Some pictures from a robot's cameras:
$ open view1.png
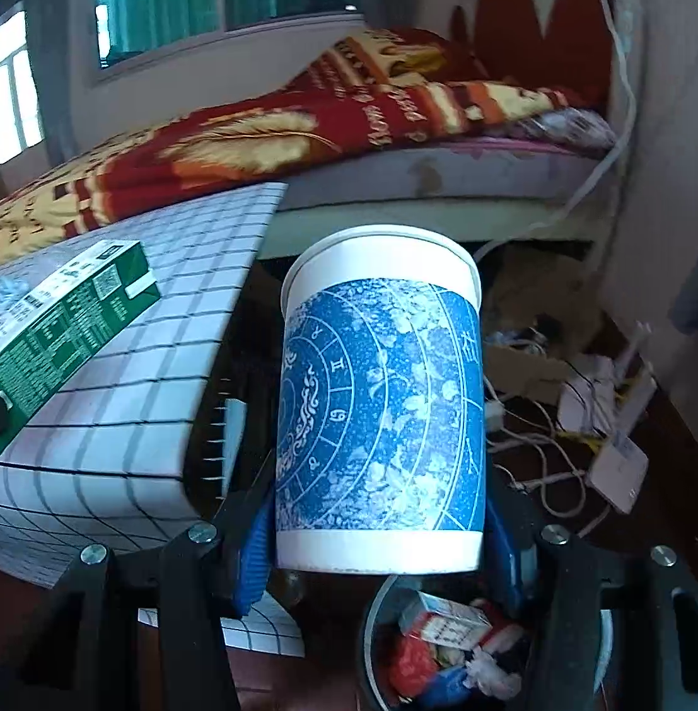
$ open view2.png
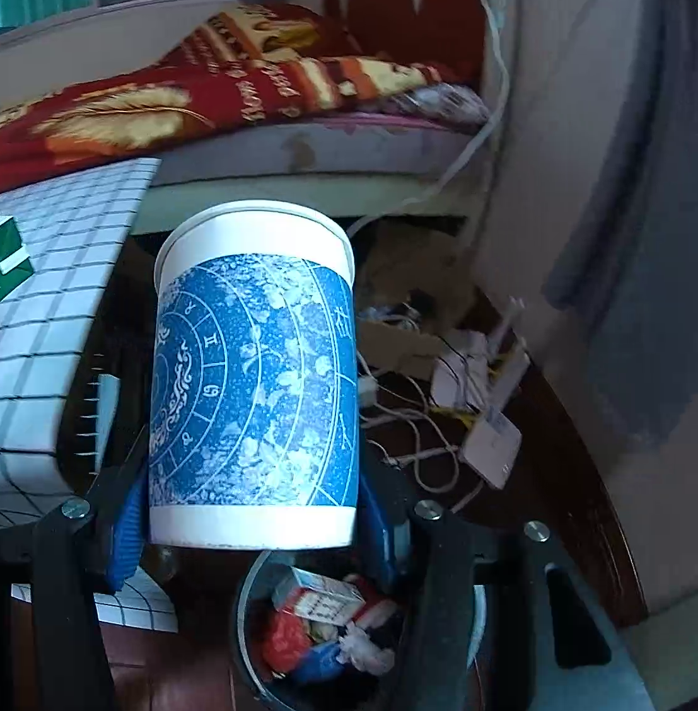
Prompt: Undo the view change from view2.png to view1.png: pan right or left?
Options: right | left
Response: right

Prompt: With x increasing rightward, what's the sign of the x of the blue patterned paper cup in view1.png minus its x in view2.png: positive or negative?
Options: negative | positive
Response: positive

